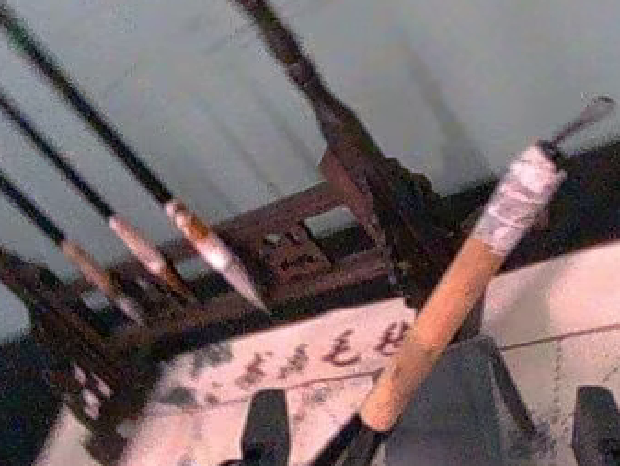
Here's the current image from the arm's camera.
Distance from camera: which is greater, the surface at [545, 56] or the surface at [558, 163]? The surface at [545, 56].
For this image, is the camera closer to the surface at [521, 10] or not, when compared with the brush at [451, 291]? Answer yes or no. No.
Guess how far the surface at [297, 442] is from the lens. 0.398m.
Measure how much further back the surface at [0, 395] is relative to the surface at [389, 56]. 0.265m.
